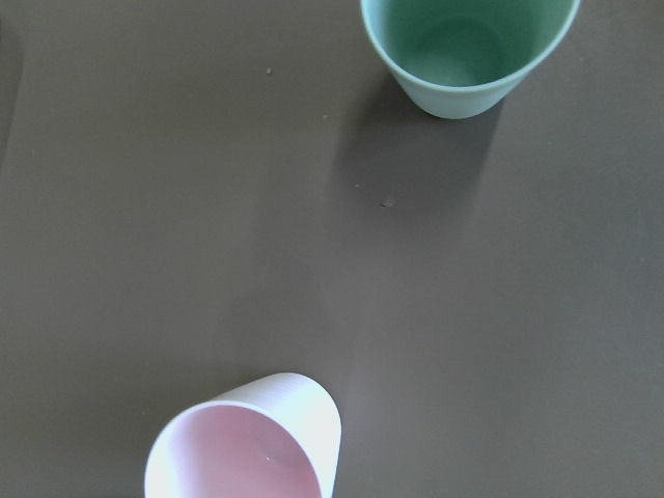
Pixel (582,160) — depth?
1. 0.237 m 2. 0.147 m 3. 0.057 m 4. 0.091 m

1

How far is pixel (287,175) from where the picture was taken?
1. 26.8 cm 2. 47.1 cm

1

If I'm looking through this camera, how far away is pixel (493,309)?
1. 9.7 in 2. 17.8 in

1

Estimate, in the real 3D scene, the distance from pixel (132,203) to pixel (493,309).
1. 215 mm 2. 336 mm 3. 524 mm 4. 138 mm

1

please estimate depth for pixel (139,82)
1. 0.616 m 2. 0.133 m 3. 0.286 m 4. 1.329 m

3

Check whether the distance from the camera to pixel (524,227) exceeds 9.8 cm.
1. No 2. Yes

2

